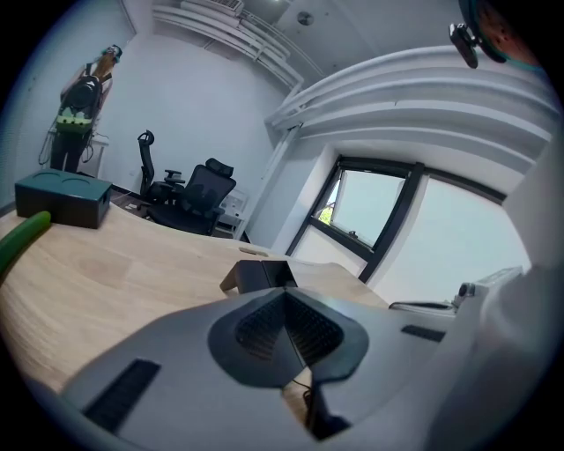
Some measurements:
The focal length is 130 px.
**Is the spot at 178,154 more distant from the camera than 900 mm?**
Yep.

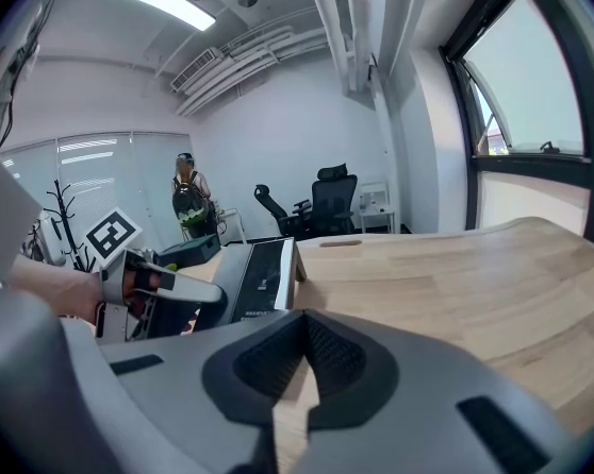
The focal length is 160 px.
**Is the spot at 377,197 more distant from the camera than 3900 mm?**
Nope.

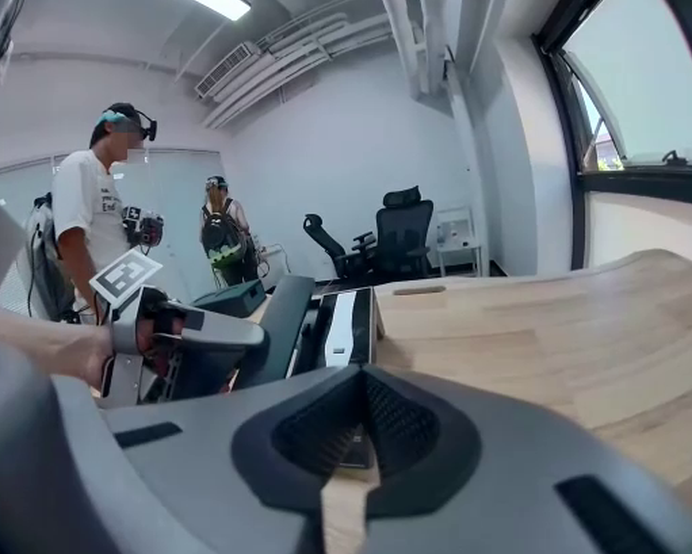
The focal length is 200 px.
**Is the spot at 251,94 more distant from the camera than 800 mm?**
Yep.

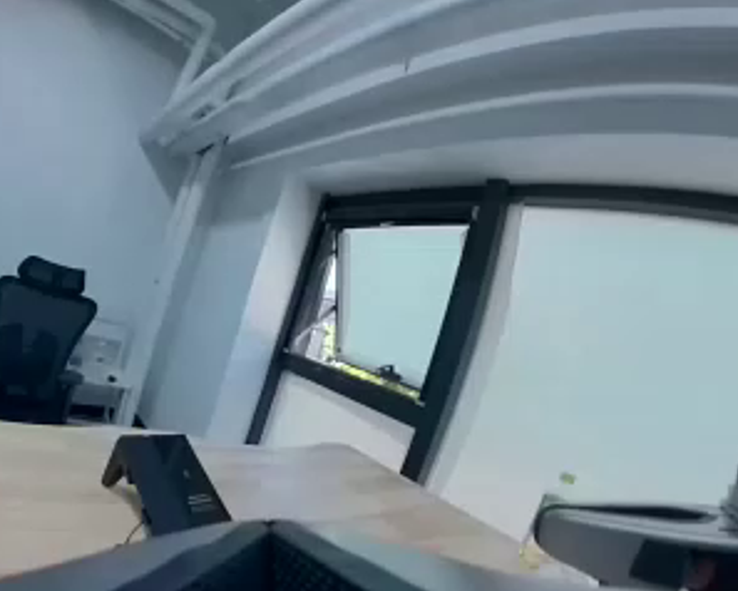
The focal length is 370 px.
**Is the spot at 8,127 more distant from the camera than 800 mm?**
Yep.

